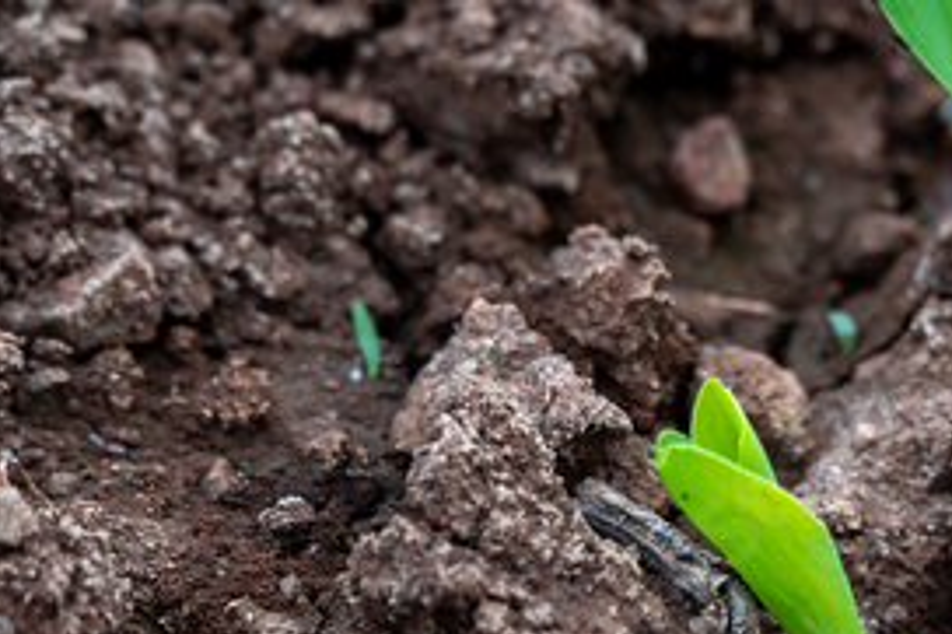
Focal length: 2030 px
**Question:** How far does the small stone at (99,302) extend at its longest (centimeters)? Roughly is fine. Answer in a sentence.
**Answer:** The physical length of the small stone at (99,302) comes to roughly 2 cm.

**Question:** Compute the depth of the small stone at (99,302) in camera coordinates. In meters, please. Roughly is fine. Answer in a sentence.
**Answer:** The estimated depth of the small stone at (99,302) from the camera is 0.27 m.

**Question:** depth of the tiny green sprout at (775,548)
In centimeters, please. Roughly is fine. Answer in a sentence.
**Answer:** Measured from the camera, the tiny green sprout at (775,548) is 23 cm away.

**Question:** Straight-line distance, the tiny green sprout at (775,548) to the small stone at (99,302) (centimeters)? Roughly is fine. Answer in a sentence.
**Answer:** As the crow flies, the tiny green sprout at (775,548) to the small stone at (99,302) is 10 cm.

